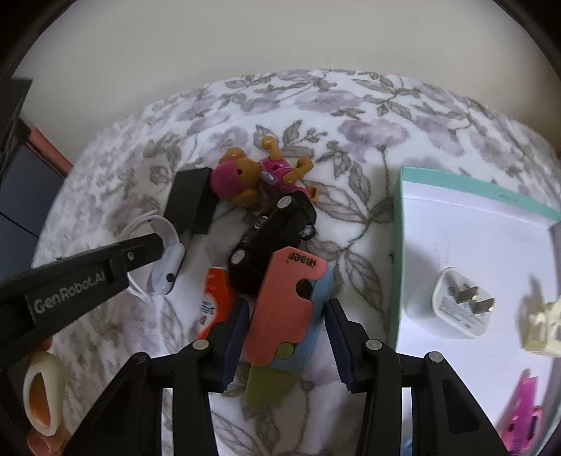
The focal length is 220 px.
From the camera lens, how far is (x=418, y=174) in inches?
4.92

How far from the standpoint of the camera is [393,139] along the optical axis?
17.0cm

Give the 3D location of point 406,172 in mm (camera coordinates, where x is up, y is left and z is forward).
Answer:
(52, -85, 126)

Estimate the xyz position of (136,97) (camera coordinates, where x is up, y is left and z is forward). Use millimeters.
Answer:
(397, 394, 365)

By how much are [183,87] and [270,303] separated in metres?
0.490

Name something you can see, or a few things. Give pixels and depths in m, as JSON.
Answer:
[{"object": "coral knife", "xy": [286, 309], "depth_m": 0.113}, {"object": "tray", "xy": [456, 246], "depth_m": 0.123}]

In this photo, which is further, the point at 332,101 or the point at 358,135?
the point at 332,101

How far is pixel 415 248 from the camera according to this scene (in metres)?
0.132

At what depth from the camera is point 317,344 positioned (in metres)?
0.128

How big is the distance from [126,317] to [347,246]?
216mm

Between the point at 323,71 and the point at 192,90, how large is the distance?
10.25 inches

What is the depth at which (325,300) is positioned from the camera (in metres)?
0.121

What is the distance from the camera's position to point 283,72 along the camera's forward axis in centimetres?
26.3

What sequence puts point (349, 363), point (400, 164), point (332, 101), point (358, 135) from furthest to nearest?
point (332, 101) > point (358, 135) > point (400, 164) > point (349, 363)

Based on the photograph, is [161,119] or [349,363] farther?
[161,119]

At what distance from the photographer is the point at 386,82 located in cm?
20.9

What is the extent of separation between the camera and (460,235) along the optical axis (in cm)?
12.5

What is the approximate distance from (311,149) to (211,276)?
139 millimetres
